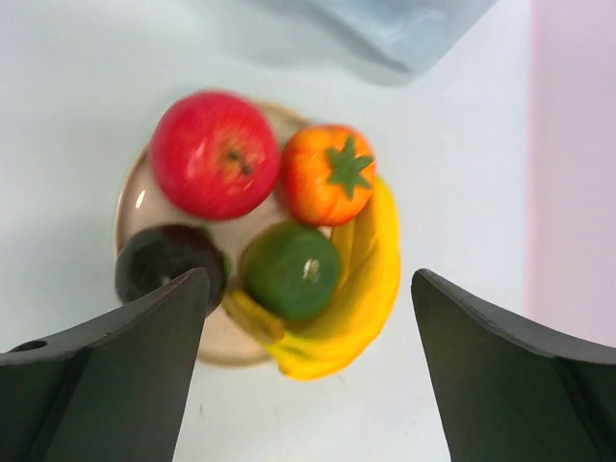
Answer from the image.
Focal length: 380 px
Hey, which is nearer the camera, the yellow banana at (371, 279) or the round tan plate at (130, 206)? Answer: the round tan plate
How wide is the green fruit at (291, 271) where the fingers would close on it (millimeters)? Roughly is fine. Spell it out. Answer: sixty-eight millimetres
Pick the nearer of the red apple at (214, 154) and the orange-red fruit at (327, 175). Answer: the red apple
29 millimetres of clearance, enough for the red apple at (214, 154)? Reply YES or NO. Answer: NO
